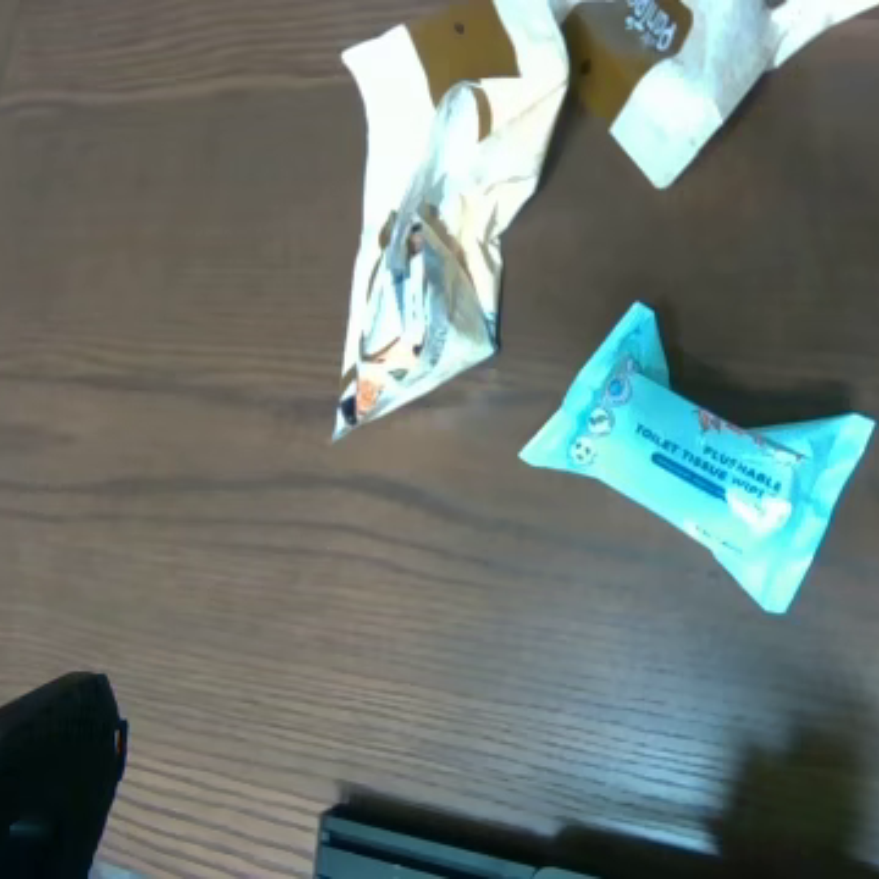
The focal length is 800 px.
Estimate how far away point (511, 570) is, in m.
0.376
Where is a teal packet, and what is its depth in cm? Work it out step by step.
Location: (741, 484)
Opposite edges: (582, 368), (828, 522)
Apparent size = √((828 - 582)² + (522 - 368)²) = 290 px
Physical size ≈ 11.7 cm
Distance from the camera = focal length · physical size / apparent size = 800 · 11.7 / 290 = 32.3 cm
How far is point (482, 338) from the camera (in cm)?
38.5
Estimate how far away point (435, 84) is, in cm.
40.3
